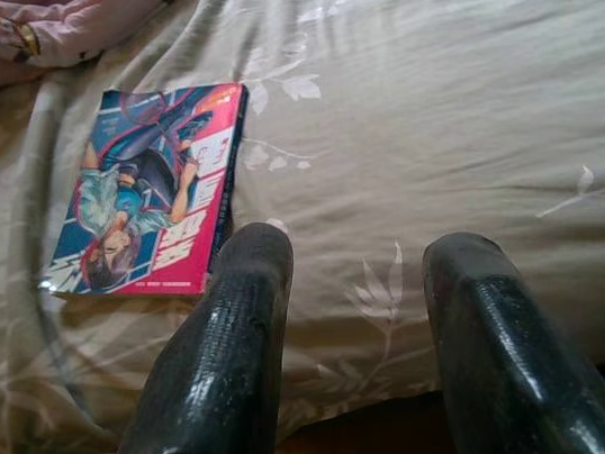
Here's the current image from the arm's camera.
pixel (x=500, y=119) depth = 14 inches
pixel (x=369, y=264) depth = 13 inches
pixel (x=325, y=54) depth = 17 inches
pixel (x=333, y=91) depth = 16 inches
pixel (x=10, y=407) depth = 16 inches
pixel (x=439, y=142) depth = 14 inches
